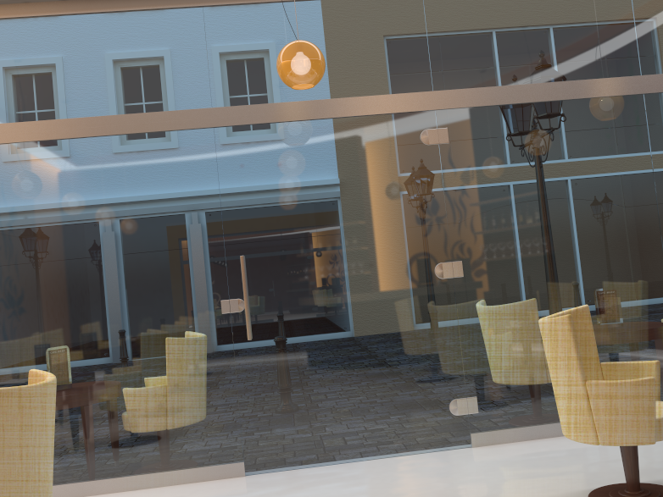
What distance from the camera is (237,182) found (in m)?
5.45

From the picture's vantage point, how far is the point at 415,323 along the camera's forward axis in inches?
216

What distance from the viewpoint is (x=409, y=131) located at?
5.55 meters

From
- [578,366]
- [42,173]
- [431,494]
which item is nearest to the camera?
[578,366]

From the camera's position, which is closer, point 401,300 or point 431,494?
point 431,494

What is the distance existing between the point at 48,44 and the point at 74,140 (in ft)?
2.36

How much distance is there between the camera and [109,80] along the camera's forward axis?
5.42m

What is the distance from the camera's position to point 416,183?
18.2ft

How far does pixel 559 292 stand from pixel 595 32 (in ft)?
6.64

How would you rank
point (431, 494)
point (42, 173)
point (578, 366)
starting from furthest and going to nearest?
1. point (42, 173)
2. point (431, 494)
3. point (578, 366)

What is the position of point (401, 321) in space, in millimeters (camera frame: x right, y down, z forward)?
(511, 531, 5478)

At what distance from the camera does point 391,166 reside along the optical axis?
18.1 feet

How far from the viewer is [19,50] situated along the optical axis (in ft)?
17.7

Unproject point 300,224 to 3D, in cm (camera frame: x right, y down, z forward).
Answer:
(-22, -17, 547)

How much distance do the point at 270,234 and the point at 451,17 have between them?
2134 mm

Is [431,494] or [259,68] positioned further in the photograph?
[259,68]

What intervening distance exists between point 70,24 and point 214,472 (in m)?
3.36

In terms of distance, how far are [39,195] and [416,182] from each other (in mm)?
2695

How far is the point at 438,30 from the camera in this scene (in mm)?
5610

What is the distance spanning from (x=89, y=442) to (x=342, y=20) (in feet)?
11.6

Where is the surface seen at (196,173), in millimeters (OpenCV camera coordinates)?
(-972, -538, 5435)

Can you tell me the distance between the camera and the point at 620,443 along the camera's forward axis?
12.1 feet
